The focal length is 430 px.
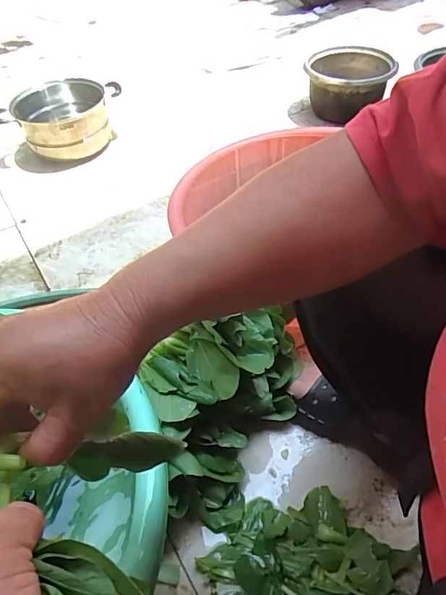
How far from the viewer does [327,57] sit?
1373mm

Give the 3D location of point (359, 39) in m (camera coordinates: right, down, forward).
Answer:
(0.648, -1.222, 2.088)

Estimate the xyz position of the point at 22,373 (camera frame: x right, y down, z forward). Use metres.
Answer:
(-0.105, 0.040, 0.226)

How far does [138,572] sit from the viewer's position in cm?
39.0

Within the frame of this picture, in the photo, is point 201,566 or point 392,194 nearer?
point 392,194

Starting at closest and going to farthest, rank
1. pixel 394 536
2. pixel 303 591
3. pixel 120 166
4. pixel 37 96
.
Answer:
pixel 303 591 → pixel 394 536 → pixel 37 96 → pixel 120 166

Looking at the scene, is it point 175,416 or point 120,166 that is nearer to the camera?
point 175,416

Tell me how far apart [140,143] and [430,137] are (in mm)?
1371

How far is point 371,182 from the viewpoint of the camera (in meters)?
0.255

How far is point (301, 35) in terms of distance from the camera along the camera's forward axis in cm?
191.5

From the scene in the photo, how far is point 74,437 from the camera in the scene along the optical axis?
0.242 m

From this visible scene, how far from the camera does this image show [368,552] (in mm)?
549

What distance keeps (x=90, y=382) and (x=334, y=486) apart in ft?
1.693

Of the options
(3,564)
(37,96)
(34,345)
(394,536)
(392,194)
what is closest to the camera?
(3,564)

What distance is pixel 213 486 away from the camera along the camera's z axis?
61.3 cm

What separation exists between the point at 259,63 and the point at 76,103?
770 mm

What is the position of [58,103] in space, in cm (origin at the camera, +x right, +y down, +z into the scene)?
(-50.8, -60.1, 136.3)

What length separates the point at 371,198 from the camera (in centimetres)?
25.9

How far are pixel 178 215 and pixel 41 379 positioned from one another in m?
0.676

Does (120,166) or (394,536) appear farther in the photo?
(120,166)

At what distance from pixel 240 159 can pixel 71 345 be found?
840 millimetres

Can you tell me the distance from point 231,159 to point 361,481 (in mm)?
700

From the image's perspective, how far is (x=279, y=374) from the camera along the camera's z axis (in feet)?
2.230
